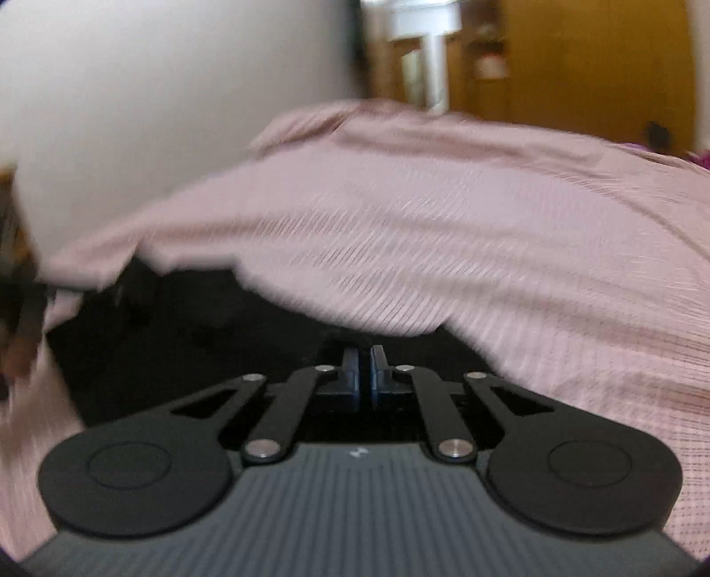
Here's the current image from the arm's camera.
Prompt: I need to know if point x=464, y=119 is closer than 200 centimetres to the camera.
1. No 2. Yes
Response: 2

Prompt: does the camera sit more than 200 centimetres from point x=295, y=146
1. No 2. Yes
Response: 1

Prompt: Is point x=614, y=227 nearer to the camera than point x=357, y=46, or the other way round?
1. point x=614, y=227 2. point x=357, y=46
Response: 1

Prompt: Distance of point x=295, y=146 relative to point x=357, y=46?
1. 238.6 centimetres 2. 155.6 centimetres
Response: 1

